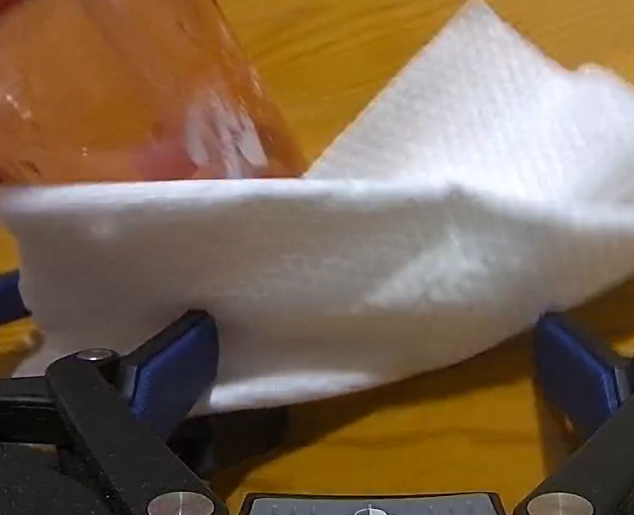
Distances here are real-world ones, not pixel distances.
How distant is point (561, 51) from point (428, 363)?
139mm

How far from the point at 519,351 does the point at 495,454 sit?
29 millimetres

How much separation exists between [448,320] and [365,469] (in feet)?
0.15

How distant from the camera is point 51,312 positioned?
0.14m

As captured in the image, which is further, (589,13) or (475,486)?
(589,13)

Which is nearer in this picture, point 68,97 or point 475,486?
point 68,97

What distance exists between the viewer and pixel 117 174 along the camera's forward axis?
0.14 metres

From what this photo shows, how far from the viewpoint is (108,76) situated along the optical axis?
0.12m

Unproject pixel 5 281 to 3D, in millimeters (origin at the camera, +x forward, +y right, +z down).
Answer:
(212, -112, 11)

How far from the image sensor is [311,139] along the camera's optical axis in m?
0.25

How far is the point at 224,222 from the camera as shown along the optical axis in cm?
12.6

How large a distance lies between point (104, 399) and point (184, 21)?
87 mm

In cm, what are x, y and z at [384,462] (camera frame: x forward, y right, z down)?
(16.1, 1.7, 5.4)

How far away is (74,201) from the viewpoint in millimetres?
130

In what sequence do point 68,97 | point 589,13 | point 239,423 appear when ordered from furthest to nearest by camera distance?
point 589,13
point 239,423
point 68,97

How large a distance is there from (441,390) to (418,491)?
2.8cm

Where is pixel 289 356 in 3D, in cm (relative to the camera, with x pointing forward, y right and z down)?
(15.6, -0.7, 2.4)

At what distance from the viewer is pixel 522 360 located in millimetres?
162

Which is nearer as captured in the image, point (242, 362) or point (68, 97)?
point (68, 97)

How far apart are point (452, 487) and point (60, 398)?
10.2cm

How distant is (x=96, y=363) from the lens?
0.314ft

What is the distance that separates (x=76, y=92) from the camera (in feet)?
0.40

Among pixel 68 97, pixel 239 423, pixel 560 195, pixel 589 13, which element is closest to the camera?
pixel 68 97
